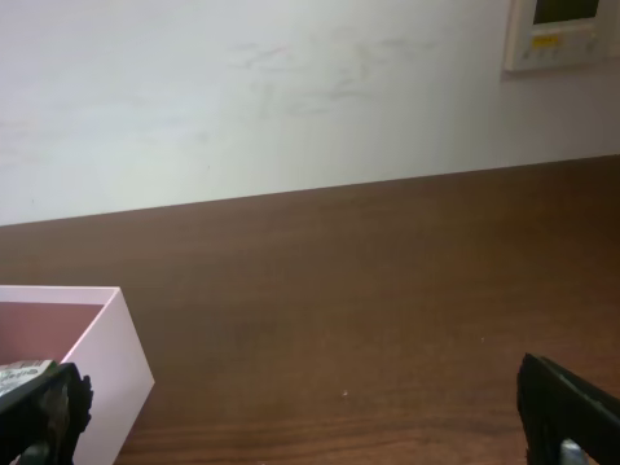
Input: how far till the fingertips are even with the box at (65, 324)
Measure in inches. Format: JSON
Output: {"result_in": 7.0}
Input: Which way, and how far, should the hand shift sideways to be centered on the box in inches? Format: JSON Positive means left.
Output: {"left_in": 6.4}
